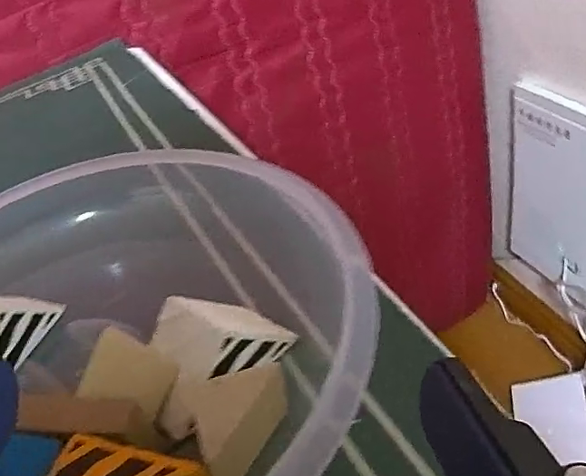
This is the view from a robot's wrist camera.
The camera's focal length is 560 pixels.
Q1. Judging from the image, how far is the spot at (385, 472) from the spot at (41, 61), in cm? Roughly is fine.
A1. Around 55 centimetres.

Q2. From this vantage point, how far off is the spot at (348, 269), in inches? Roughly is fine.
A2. Around 7 inches.

